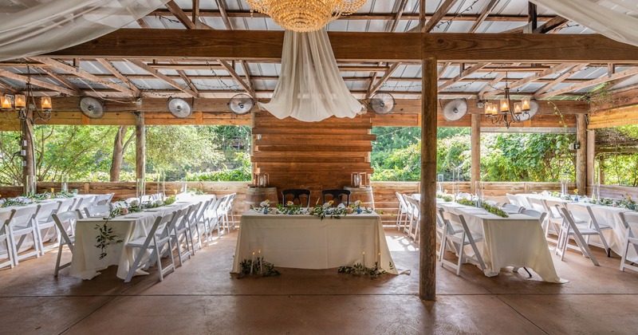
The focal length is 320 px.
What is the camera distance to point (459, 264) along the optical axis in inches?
165

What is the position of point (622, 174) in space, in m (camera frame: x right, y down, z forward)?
(7.75, 0.17, 8.14)

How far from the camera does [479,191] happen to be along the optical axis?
538cm

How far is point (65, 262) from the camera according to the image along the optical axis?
475 cm

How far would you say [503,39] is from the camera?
12.0 ft

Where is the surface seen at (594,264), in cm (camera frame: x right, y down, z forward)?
(402, 141, 465)

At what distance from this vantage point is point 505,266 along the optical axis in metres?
4.05

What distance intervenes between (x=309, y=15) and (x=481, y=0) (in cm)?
315

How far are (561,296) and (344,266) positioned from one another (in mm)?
2477

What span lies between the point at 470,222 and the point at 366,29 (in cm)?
330

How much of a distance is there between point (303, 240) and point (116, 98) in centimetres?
693

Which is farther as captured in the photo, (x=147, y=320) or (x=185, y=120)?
(x=185, y=120)

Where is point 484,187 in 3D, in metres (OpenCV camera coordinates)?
(4.37, 0.52, 8.42)

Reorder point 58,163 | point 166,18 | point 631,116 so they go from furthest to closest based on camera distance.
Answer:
point 58,163
point 631,116
point 166,18

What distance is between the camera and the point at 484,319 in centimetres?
304

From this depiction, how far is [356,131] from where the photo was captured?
7.67 meters

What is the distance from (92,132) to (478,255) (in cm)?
1279

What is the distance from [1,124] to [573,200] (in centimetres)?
1353

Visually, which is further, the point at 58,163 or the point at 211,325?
the point at 58,163

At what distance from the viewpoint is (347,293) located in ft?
11.9

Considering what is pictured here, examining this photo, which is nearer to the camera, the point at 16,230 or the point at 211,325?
the point at 211,325

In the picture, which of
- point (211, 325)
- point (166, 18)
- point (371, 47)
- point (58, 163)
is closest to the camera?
point (211, 325)

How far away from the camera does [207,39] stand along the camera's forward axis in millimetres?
3594
